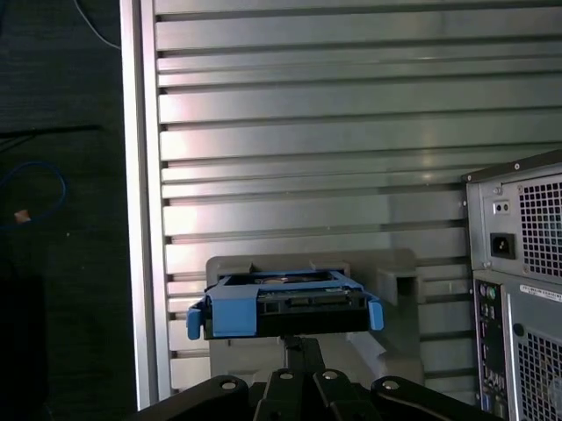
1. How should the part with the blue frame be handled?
Gently, without squeezing too hard.
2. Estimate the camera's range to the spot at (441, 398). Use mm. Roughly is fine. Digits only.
98
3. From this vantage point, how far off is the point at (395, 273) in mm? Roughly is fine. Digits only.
325
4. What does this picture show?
A black gripper is at a black part with a blue frame, above a ridged metal surface with a computer case at the right.
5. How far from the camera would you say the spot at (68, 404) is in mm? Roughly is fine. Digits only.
1141
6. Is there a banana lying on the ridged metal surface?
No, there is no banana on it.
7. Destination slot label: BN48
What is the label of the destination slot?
BN48
